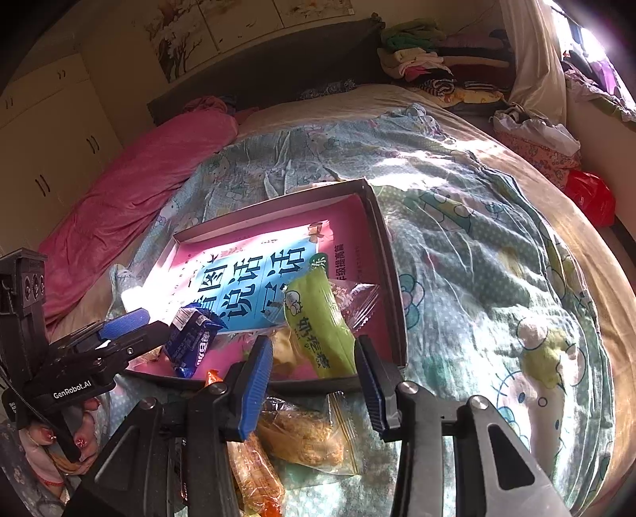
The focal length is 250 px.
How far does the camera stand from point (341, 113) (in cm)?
71.7

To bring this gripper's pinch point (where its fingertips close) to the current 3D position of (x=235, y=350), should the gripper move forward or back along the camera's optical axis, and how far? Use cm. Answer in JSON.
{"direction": "forward", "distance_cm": 7.2}

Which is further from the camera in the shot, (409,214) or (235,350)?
(409,214)

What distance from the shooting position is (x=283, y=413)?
128 millimetres

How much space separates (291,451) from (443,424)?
0.316ft

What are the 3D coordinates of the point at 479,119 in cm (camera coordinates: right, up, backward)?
(96.6, 93.3, -95.1)

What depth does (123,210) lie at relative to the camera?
0.510m

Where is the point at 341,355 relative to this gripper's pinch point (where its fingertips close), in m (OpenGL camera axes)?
(0.015, -0.010, -0.013)

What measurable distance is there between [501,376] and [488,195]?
0.225 meters

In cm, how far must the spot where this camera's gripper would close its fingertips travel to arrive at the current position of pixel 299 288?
5.2

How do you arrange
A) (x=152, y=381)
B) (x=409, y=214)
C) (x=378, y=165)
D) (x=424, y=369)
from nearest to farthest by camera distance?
1. (x=424, y=369)
2. (x=152, y=381)
3. (x=409, y=214)
4. (x=378, y=165)

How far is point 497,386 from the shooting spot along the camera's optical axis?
12.3 cm

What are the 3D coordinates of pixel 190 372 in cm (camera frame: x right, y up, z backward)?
(-11.2, -8.4, -18.8)

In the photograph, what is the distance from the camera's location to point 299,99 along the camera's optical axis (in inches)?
54.62

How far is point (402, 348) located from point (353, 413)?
55mm

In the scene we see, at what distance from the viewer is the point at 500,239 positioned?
185 mm

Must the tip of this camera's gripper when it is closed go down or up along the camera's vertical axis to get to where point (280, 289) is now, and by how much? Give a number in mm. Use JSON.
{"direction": "up", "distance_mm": 26}

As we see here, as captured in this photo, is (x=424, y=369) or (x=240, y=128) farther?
(x=240, y=128)

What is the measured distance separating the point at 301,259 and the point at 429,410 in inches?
8.09

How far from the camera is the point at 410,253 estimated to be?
213 mm

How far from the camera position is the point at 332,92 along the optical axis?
49.77 inches

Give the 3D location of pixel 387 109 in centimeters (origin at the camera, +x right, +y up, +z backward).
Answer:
(24.1, 55.9, -64.3)

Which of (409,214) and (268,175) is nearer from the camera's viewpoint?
(409,214)

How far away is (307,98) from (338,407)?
178.8 cm

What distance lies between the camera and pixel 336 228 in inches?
10.46

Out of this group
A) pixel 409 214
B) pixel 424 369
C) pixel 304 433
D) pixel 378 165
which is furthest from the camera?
pixel 378 165

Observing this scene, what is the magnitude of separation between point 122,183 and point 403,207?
2.510 ft
